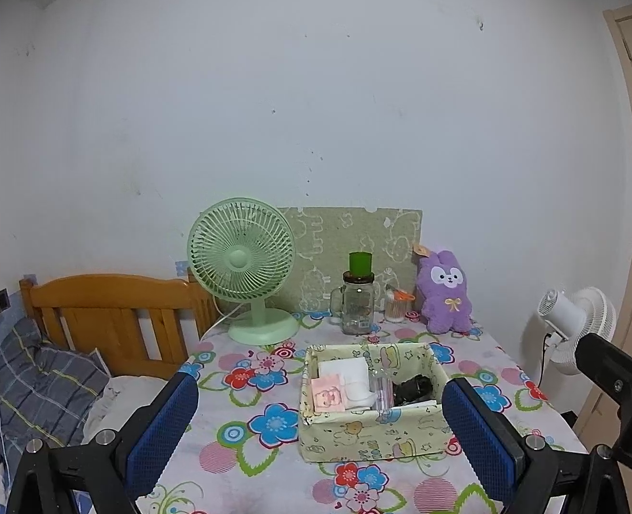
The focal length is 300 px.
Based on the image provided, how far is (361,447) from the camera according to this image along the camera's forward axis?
301mm

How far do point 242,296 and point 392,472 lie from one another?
42.9 cm

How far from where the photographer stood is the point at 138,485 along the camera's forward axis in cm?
5.1

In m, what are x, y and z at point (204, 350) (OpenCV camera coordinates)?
(-0.251, 0.205, 0.604)

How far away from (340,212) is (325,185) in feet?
0.26

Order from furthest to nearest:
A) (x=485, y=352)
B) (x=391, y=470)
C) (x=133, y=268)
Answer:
(x=133, y=268)
(x=485, y=352)
(x=391, y=470)

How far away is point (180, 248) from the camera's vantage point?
77.8 centimetres

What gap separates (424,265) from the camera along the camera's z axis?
731 mm

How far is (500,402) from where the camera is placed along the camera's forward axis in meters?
0.39

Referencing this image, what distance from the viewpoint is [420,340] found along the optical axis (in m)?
0.63

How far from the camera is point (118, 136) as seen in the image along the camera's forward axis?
0.70 metres

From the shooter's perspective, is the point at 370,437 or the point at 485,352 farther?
the point at 485,352

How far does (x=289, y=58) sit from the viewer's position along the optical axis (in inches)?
25.91

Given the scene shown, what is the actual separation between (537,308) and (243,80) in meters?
1.16

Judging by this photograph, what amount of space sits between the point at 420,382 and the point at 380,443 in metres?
0.11

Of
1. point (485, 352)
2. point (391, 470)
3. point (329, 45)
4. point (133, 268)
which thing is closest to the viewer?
point (391, 470)

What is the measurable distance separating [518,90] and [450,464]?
3.251 ft

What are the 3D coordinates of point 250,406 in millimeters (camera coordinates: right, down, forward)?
(-109, 243, 429)

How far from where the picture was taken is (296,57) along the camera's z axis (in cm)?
65.8

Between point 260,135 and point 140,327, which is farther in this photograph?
point 140,327

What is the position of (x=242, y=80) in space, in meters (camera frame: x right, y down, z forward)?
(-0.196, -0.479, 0.673)

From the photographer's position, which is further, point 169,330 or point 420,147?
point 169,330

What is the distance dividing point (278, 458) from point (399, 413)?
0.18 metres
